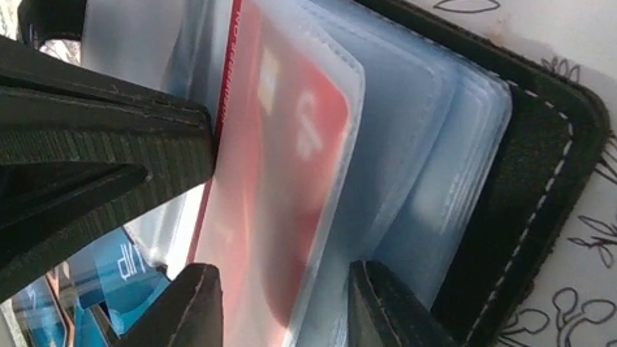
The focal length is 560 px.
(1) Does a leftward nudge carry the card holder located at column 548, row 151 toward the centre or away from the centre of the image?
Solution: Toward the centre
(2) To slide the card holder located at column 548, row 151 toward the centre of the photo, which side of it should you push on, right or left?
Solution: Right
